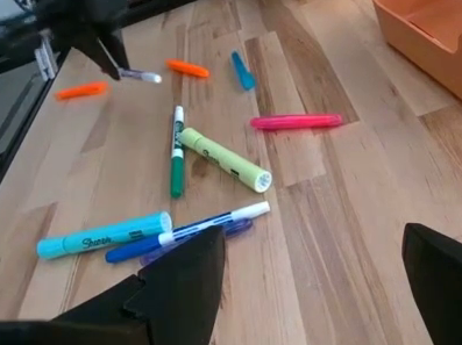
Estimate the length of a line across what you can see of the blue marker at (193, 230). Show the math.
True size: about 13.8 cm
Edge pixels: (105, 259), (269, 206)
Size in the image = sqrt((269 - 105)^2 + (259 - 206)^2) = 172 px
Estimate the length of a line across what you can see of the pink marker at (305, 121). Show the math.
True size: about 8.8 cm
Edge pixels: (250, 123), (341, 121)
Size in the image = sqrt((341 - 250)^2 + (123 - 121)^2) = 91 px
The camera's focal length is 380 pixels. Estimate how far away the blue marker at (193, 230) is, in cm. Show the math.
Distance from the camera = focal length * true size / size in the image = 380 * 13.8 / 172 = 30.5 cm
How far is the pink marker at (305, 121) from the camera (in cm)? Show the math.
Distance from the camera = focal length * true size / size in the image = 380 * 8.8 / 91 = 36.7 cm
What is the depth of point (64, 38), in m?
0.391
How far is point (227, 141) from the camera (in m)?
0.372
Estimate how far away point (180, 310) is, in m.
0.072
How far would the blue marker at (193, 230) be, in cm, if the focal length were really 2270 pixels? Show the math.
Distance from the camera = focal length * true size / size in the image = 2270 * 13.8 / 172 = 182.1 cm
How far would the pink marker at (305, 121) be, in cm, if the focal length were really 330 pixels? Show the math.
Distance from the camera = focal length * true size / size in the image = 330 * 8.8 / 91 = 31.9 cm
